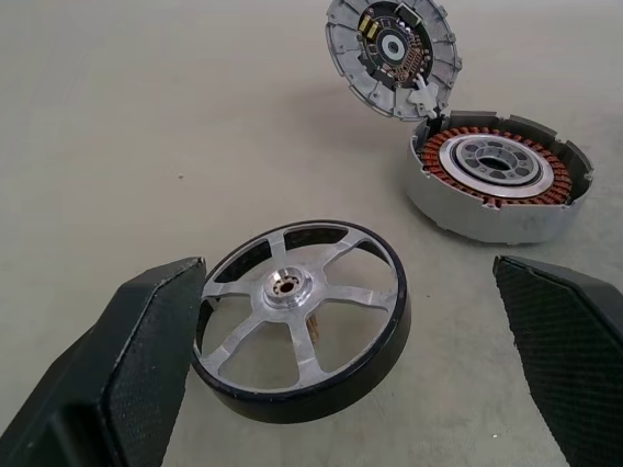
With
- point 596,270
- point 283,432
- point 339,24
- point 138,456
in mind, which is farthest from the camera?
point 339,24

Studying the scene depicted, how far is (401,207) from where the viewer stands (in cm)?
21.5

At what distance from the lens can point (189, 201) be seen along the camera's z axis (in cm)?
21.8

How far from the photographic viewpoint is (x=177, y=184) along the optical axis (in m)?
0.228

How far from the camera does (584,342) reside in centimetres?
7.0

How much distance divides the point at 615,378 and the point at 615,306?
0.012 meters

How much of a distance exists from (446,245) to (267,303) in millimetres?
96

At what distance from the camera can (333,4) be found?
234 mm

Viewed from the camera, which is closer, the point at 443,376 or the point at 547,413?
the point at 547,413

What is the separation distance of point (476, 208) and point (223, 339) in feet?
0.404

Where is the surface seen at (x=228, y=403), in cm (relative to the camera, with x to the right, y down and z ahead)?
(-2.4, 5.1, 12.7)

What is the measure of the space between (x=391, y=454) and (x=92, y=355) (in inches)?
4.06

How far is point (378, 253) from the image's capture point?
0.507 feet

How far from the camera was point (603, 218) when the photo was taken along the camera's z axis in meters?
0.215

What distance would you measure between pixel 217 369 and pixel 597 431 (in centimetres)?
9.7

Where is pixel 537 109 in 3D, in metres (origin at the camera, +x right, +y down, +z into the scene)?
(0.153, -0.084, 0.292)

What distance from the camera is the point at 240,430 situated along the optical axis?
13.7 cm

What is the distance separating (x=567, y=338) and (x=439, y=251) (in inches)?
4.77

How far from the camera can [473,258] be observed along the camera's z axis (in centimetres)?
19.3

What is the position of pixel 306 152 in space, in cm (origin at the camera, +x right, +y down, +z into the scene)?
(-0.3, -4.5, 24.6)

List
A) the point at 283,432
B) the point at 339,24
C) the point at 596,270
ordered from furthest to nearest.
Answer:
1. the point at 339,24
2. the point at 596,270
3. the point at 283,432

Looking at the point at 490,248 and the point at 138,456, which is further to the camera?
the point at 490,248

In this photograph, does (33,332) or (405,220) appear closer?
(33,332)
